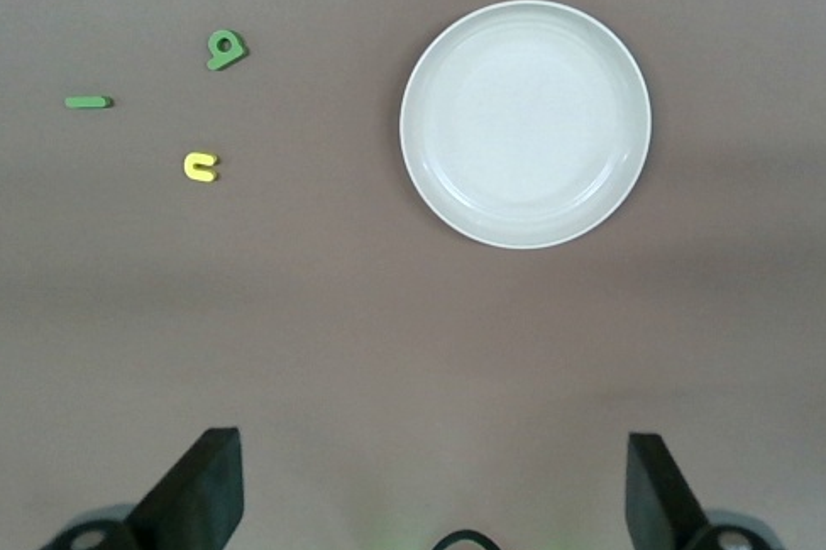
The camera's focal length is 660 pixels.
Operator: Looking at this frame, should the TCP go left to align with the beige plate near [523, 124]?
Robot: no
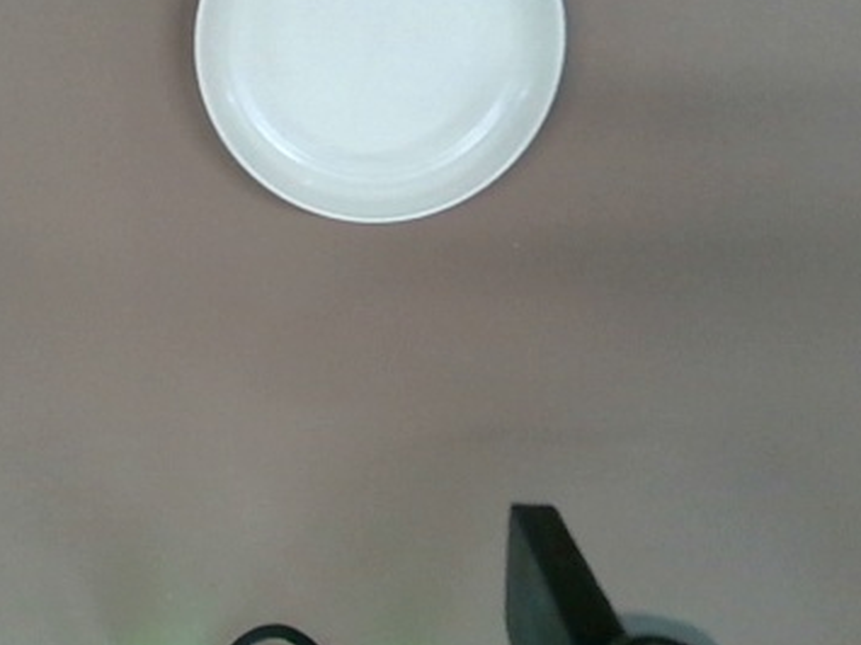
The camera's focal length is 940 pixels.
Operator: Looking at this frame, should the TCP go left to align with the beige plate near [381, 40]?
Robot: no
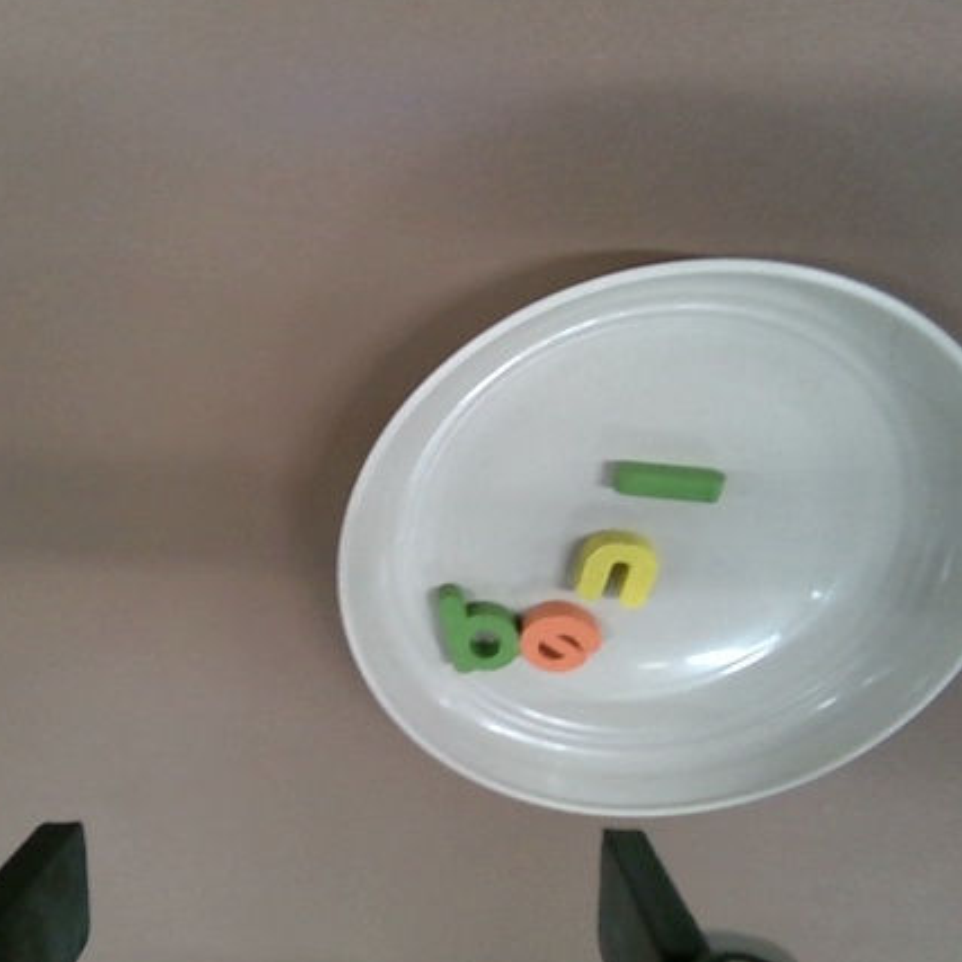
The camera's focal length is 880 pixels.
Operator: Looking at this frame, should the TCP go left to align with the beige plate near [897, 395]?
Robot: no
